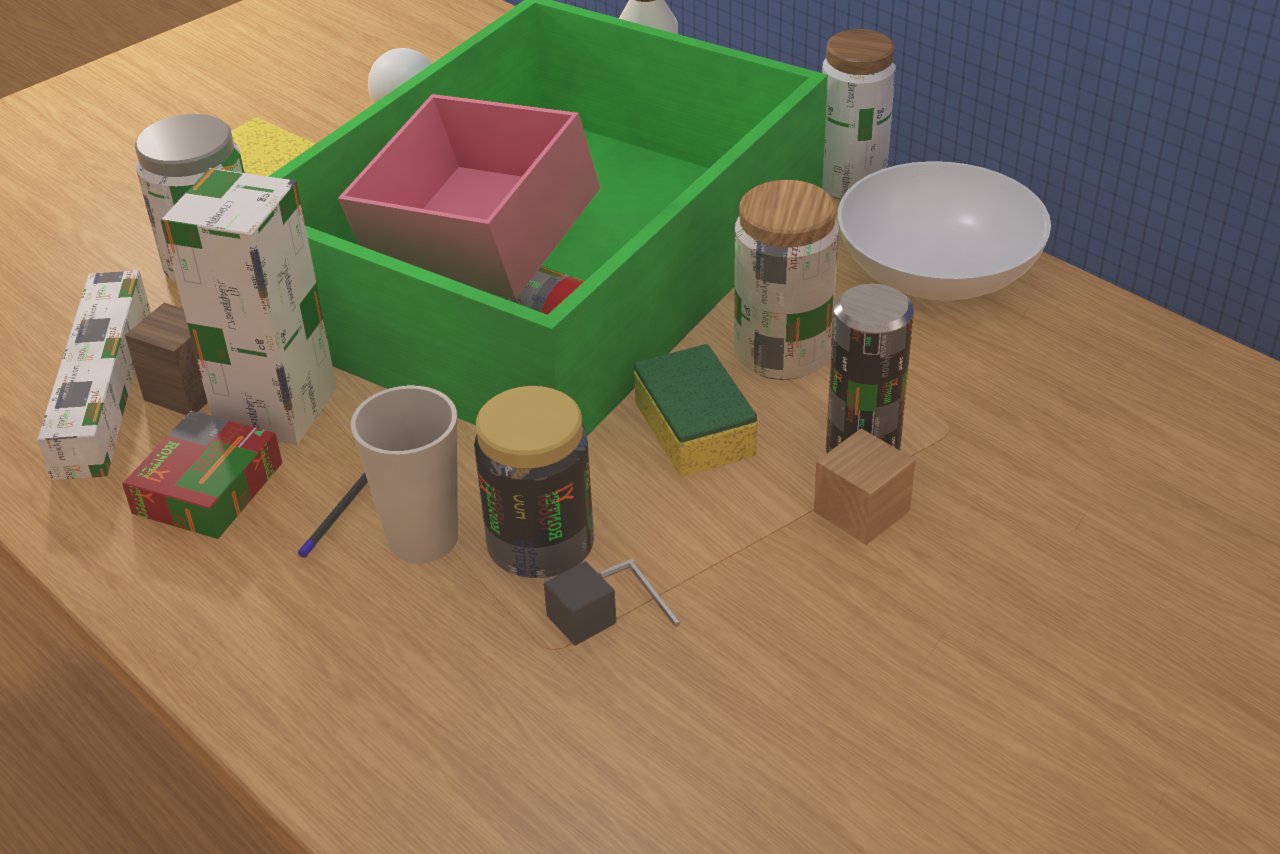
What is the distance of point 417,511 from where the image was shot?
1075 millimetres

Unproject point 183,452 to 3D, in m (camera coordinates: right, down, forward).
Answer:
(-0.322, 0.018, 1.162)

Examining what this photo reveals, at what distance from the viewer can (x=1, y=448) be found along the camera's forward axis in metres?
1.218

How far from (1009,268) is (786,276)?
0.200m

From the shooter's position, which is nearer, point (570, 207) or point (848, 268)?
point (570, 207)

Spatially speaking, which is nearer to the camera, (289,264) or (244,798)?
(244,798)

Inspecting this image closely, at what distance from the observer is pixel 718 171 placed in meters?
1.252

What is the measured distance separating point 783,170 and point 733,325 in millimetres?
144

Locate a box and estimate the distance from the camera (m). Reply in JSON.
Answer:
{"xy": [251, 301], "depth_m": 1.127}

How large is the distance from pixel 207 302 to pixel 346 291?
4.38 inches

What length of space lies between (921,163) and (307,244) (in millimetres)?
529

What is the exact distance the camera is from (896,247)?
4.502 feet

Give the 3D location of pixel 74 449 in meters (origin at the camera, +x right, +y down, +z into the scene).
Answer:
(-0.403, 0.016, 1.171)

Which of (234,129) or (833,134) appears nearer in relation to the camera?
(833,134)

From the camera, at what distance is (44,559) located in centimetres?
112.8

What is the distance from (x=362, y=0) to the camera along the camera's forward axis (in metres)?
1.758

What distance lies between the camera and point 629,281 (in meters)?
1.182

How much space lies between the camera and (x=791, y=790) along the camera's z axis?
3.162 ft
